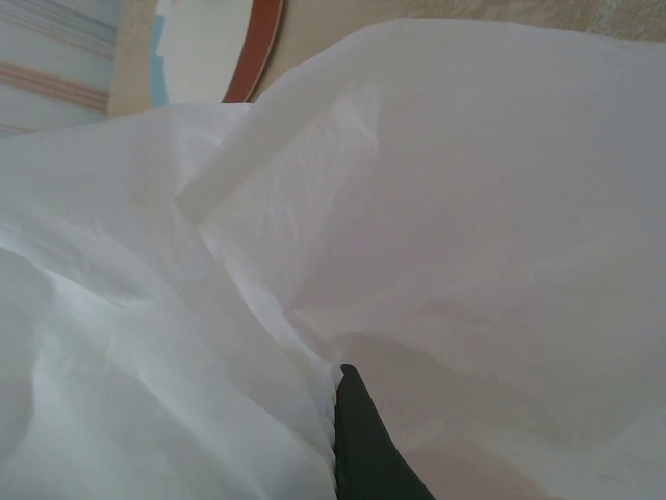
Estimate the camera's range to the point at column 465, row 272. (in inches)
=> The camera is 8.1 in from the point at column 465, row 272.
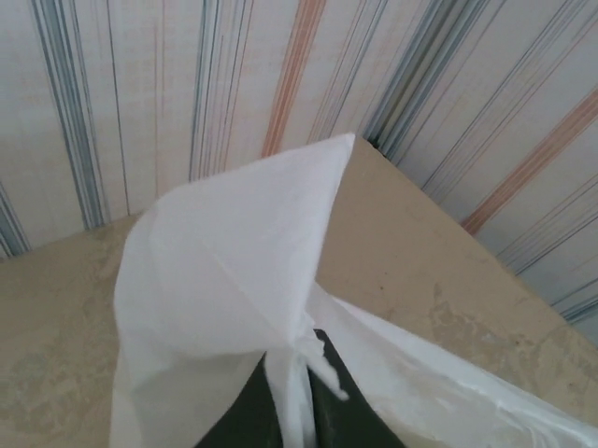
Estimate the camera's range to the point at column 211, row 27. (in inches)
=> The camera is 13.9 in from the point at column 211, row 27.
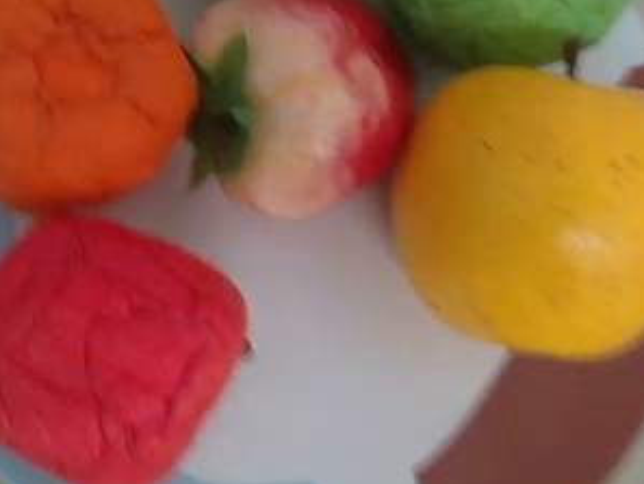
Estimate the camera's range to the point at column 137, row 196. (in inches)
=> The camera is 9.0 in from the point at column 137, row 196.
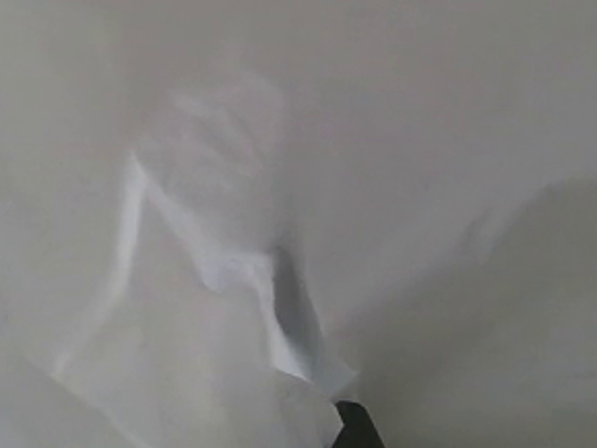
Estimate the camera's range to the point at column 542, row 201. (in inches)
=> The camera is 7.3 in from the point at column 542, row 201.
